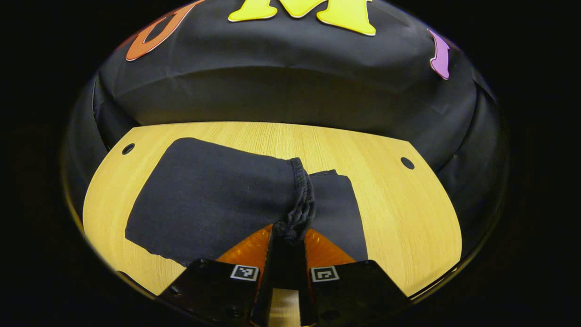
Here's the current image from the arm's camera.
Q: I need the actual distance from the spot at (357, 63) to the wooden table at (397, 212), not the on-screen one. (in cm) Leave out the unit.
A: 38.2
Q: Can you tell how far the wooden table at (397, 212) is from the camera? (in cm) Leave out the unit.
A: 22.6
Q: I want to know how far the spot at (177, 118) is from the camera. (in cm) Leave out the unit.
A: 36.5
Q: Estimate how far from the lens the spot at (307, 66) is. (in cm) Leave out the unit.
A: 27.7
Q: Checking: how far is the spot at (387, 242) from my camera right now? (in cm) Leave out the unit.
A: 17.9
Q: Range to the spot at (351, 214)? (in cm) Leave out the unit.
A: 19.9
